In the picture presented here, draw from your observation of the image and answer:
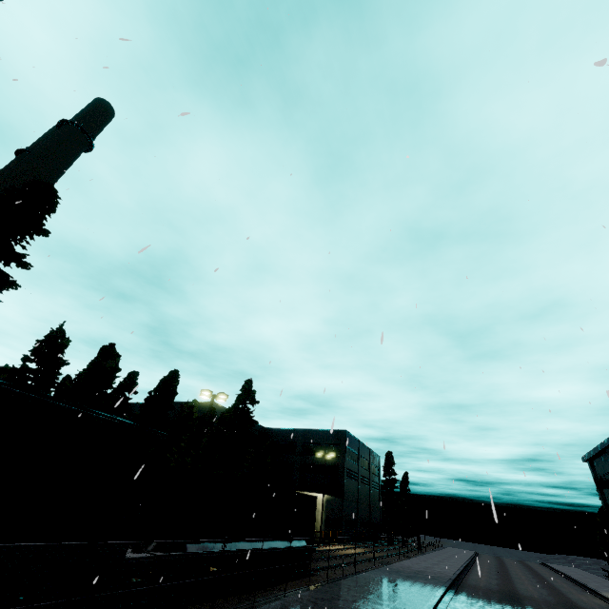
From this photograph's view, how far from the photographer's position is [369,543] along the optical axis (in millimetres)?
46531

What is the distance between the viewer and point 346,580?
60.5 feet

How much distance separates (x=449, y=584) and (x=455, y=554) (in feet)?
123

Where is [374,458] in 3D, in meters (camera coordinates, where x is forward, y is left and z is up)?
(66.00, -15.16, -33.31)

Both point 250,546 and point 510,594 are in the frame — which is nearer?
point 250,546

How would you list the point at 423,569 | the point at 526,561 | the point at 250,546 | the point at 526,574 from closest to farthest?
the point at 250,546
the point at 423,569
the point at 526,574
the point at 526,561

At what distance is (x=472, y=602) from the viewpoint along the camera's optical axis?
18.8m

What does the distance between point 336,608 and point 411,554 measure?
36018 mm

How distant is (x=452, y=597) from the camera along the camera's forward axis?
63.3 ft

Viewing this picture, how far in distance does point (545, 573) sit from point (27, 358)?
73.0 metres

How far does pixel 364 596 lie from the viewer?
1549 cm

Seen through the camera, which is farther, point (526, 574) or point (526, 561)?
point (526, 561)

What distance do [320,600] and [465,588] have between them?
17126 millimetres

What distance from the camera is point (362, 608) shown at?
525 inches

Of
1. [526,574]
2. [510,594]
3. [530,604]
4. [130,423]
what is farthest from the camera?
[526,574]

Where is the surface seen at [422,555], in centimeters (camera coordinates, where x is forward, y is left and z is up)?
(4275, -1650, -3520)

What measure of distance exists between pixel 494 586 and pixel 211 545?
91.5 ft

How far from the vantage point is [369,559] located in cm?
2789

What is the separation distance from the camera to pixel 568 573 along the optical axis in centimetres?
4434

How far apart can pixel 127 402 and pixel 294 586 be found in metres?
37.5

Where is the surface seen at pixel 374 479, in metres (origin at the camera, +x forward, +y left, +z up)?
(63.69, -14.63, -36.52)

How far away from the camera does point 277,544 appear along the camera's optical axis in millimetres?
15930
